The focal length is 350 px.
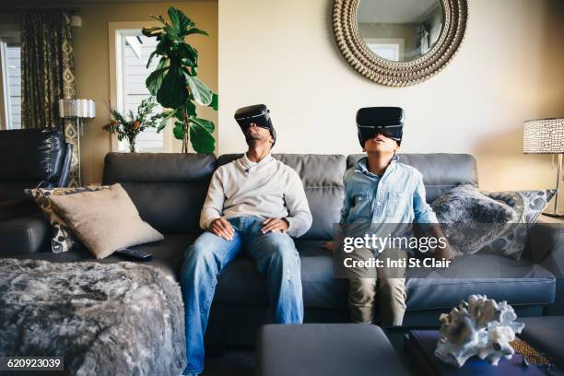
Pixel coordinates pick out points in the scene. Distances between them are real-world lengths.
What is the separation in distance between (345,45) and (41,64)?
3.96 m

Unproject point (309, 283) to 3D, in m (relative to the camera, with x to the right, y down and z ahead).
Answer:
(0.11, 0.38, 1.42)

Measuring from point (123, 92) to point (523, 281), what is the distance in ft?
14.9

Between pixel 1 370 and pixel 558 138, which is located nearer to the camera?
pixel 1 370

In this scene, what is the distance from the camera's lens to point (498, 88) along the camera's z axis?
7.50 ft

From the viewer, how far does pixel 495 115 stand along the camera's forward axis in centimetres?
230

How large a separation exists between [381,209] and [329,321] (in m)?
0.51

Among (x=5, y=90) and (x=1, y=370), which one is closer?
(x=1, y=370)

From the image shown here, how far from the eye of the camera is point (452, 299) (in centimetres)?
142

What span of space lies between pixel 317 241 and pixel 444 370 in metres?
1.12

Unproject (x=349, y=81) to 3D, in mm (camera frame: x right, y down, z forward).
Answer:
(442, -694, 2299)

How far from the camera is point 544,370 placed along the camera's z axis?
2.42 feet

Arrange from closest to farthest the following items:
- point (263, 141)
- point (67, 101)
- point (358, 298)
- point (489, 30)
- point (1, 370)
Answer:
point (1, 370)
point (358, 298)
point (263, 141)
point (489, 30)
point (67, 101)

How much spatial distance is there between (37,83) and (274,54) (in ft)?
11.8

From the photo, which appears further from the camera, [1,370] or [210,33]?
[210,33]

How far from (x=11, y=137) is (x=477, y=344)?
8.30 feet

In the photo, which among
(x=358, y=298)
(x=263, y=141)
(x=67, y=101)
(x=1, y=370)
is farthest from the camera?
(x=67, y=101)

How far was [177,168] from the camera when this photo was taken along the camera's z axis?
200 cm

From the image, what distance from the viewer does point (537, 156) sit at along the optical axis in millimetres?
2316

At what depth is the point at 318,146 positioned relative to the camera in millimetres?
2357

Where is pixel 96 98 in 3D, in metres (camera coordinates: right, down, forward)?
(-2.30, -1.11, 4.37)

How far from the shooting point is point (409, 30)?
2.23 meters

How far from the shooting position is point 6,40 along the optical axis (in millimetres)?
4512
